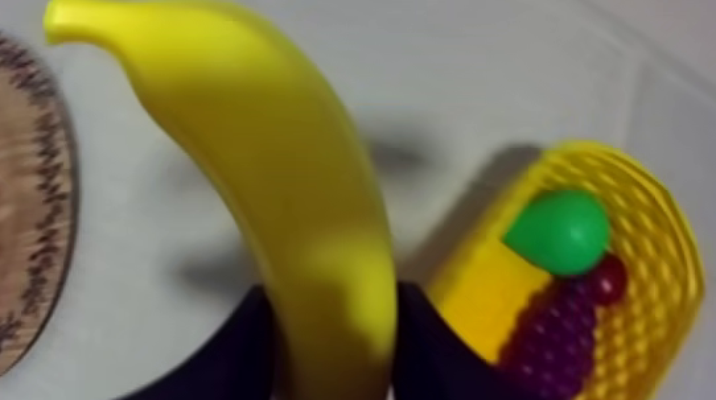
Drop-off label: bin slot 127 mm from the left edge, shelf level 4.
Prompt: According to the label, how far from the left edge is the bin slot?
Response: The label says the bin slot is 127 mm from the left edge.

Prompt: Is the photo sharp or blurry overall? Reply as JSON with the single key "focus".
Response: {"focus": "blurry"}

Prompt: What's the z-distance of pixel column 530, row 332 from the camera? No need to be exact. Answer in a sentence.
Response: Judging by eye, pixel column 530, row 332 is 339 millimeters from the camera.

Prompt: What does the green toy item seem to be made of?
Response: Smooth, shiny plastic

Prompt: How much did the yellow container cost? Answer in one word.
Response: Unknown

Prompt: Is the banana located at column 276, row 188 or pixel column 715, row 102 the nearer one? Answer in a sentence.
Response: Of the banana located at column 276, row 188 and pixel column 715, row 102, the shallower in depth is the banana located at column 276, row 188.

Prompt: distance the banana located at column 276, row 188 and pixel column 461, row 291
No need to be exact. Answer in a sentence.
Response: The Euclidean distance from the banana located at column 276, row 188 to pixel column 461, row 291 measures 295 millimeters.

